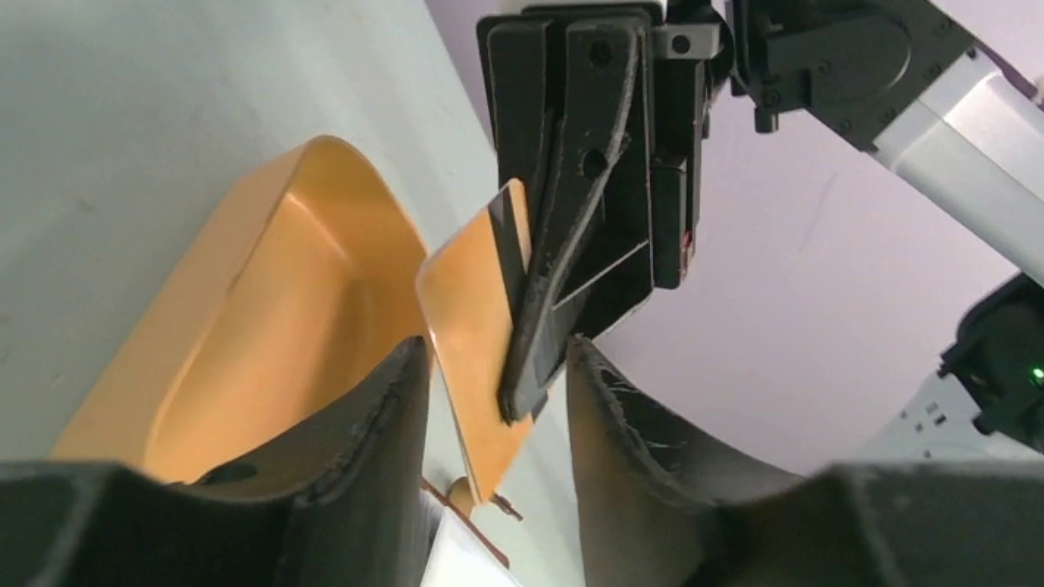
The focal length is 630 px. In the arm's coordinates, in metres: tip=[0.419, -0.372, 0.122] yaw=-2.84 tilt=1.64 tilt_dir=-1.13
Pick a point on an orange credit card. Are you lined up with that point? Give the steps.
Orange credit card: pixel (471, 278)
Going straight down, the gripper lands at: (162, 462)
Offset right in the image ≈ -0.001 m
Offset up in the image ≈ 0.027 m
Image right, in the arm's axes = (cos(yaw), sin(yaw)) = (cos(-2.84), sin(-2.84)) = (-0.955, -0.297)
Image up, in the arm's axes = (-sin(yaw), cos(yaw)) = (0.297, -0.955)
Move = offset right × image right + offset up × image up = -0.001 × (-0.955, -0.297) + 0.027 × (0.297, -0.955) = (0.009, -0.025) m
New position = tip + move = (0.419, -0.372) + (0.009, -0.025) = (0.428, -0.397) m
Distance to move = √(0.009² + (-0.025)²) = 0.027 m
Lined up (within 0.02 m)? 0.027 ≥ 0.02, so no
